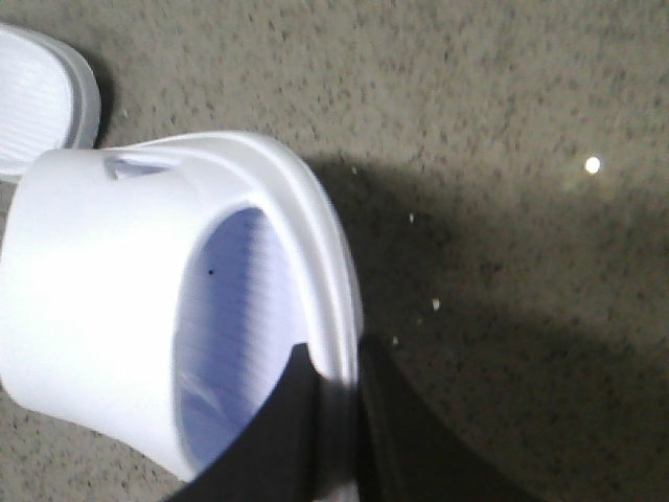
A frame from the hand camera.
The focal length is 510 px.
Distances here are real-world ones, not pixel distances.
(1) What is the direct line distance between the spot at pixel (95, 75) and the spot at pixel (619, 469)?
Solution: Estimated: 32.3 cm.
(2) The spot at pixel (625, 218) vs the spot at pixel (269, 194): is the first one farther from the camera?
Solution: Yes.
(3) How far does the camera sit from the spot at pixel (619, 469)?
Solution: Close to 15.9 cm.
